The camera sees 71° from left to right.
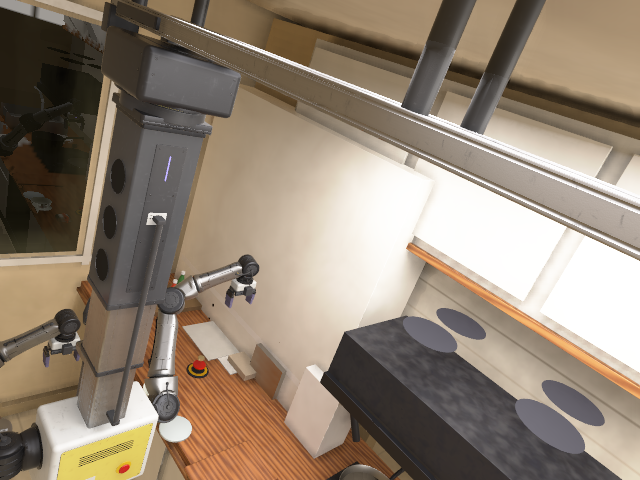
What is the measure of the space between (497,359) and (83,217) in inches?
86.76

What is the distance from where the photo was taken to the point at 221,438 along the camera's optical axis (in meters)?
1.944

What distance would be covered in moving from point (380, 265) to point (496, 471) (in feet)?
2.689

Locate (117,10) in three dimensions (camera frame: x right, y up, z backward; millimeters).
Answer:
(-435, 493, -959)

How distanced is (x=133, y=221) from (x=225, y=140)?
1.586 metres

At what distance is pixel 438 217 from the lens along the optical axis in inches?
67.60

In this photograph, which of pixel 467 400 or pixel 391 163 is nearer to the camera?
pixel 467 400

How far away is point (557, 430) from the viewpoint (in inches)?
46.02

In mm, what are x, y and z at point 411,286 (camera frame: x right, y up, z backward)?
(418, -212, -2039)

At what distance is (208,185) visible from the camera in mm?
2668

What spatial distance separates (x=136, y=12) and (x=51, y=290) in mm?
2131

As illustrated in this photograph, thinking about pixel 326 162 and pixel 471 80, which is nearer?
pixel 471 80

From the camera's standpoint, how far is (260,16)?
2.551 meters

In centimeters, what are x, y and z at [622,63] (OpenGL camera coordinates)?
(54.3, 31.7, -80.1)

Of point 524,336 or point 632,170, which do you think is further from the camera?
point 524,336

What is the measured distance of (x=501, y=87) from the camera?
0.558m

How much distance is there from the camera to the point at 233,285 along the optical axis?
181.8 centimetres

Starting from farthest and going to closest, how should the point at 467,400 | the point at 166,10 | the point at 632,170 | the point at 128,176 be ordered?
the point at 166,10 > the point at 467,400 > the point at 632,170 > the point at 128,176

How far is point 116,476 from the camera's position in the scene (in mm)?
1414

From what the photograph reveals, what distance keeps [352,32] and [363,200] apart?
2.694ft

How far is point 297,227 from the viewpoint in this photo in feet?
7.005

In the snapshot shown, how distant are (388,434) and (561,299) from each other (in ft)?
2.315

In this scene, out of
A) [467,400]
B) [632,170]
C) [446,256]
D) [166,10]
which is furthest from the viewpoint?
[166,10]
